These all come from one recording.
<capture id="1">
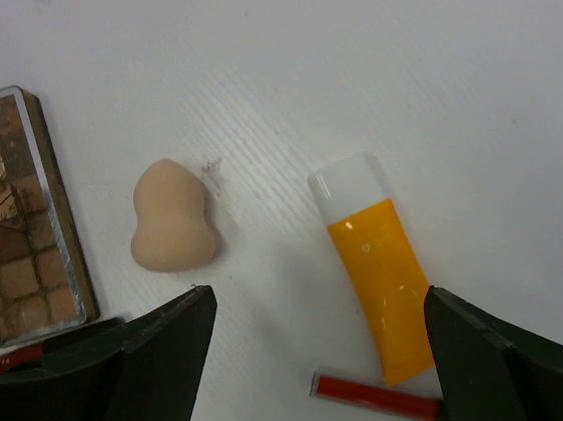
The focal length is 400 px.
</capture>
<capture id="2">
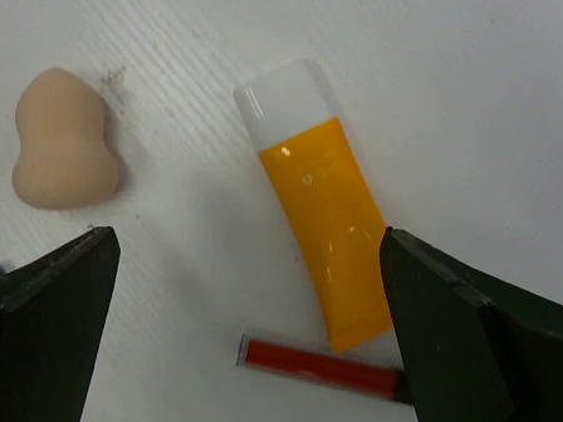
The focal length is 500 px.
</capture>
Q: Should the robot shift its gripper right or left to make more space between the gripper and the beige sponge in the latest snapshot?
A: right
